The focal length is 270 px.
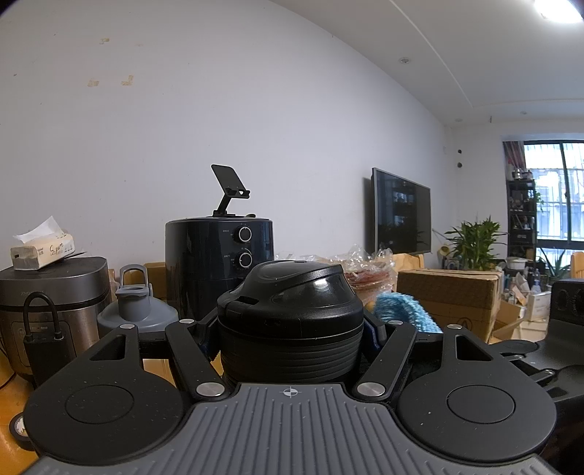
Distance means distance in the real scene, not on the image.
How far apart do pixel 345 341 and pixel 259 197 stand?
109.9cm

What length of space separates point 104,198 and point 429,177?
8.519 ft

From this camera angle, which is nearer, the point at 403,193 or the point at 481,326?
the point at 481,326

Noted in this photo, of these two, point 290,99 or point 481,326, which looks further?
point 290,99

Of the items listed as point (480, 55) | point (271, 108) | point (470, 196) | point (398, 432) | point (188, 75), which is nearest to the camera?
point (398, 432)

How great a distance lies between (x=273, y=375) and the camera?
94mm

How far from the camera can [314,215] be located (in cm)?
136.8

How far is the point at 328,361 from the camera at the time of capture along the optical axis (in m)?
0.094

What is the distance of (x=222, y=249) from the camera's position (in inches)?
22.53

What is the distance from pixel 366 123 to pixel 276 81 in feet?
2.454

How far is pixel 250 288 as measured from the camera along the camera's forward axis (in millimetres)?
106

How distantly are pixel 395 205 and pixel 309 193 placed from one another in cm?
75.4

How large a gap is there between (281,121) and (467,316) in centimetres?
112.4

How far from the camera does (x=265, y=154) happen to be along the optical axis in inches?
45.71

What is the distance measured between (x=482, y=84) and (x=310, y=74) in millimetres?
1802

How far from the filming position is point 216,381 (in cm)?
6.5

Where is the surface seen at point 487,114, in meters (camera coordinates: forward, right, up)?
(2.251, 2.285, 1.525)

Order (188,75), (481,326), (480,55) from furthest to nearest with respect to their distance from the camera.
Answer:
(480,55)
(188,75)
(481,326)

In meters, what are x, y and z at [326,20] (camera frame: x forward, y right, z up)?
(1.271, 0.225, 1.429)

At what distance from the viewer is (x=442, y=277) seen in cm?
50.9

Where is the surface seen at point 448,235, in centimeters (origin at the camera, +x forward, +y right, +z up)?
(267.1, 176.5, 12.1)

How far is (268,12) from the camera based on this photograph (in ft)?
3.590

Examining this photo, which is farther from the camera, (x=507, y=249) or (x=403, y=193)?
(x=507, y=249)
